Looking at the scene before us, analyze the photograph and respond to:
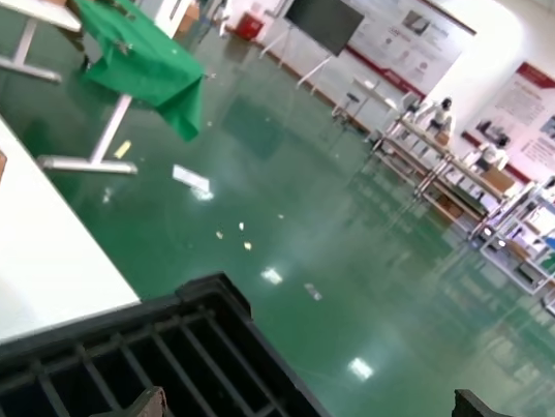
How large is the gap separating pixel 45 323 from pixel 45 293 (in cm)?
4.9

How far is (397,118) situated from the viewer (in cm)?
610.8

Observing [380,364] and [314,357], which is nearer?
[314,357]

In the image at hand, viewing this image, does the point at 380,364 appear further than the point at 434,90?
No

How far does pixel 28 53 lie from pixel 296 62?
5036mm

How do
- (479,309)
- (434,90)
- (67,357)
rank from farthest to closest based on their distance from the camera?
1. (434,90)
2. (479,309)
3. (67,357)

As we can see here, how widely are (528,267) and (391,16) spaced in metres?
4.239

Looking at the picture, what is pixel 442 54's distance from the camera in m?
6.040

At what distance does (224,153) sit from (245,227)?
0.946 m

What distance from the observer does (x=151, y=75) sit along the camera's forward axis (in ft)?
5.805

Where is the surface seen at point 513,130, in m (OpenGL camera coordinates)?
(3.321, 1.092, -5.655)

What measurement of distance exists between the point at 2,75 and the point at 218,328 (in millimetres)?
2499

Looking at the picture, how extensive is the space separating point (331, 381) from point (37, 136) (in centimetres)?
186.3

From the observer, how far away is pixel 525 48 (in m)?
5.565

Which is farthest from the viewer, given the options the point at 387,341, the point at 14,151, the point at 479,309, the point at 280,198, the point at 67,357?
the point at 479,309

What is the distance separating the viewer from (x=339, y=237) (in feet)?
10.515

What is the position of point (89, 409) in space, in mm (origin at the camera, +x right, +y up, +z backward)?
(-164, -175, -346)

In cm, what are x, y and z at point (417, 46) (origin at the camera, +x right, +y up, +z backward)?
(212.6, 247.0, -620.1)

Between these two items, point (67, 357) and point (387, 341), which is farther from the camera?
point (387, 341)

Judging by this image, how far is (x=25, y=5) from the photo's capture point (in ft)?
4.377

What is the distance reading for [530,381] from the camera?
122.75 inches

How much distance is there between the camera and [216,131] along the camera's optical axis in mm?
3514

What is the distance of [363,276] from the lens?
2901mm
